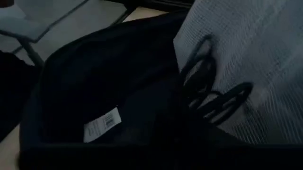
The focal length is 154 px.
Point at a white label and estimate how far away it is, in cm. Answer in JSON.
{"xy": [102, 125], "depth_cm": 20.8}
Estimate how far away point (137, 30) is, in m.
0.214
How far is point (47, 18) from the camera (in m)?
2.094
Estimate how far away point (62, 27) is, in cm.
191.5
